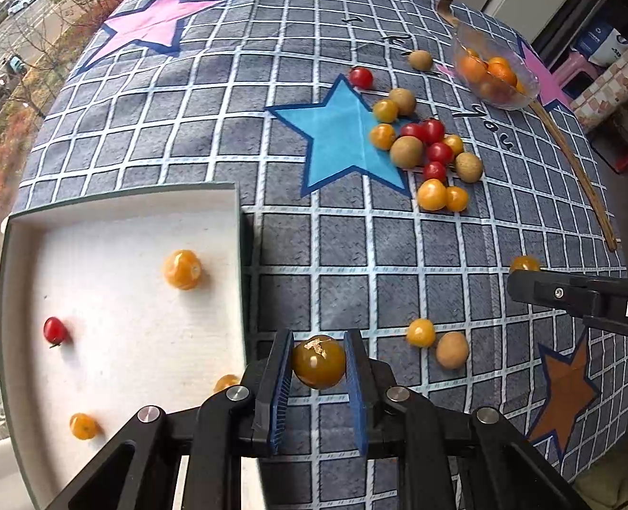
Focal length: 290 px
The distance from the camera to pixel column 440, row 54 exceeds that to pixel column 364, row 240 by 3.0 inches.
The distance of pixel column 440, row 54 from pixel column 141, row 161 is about 14.2 inches.
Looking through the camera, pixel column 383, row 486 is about 6.5 inches away.
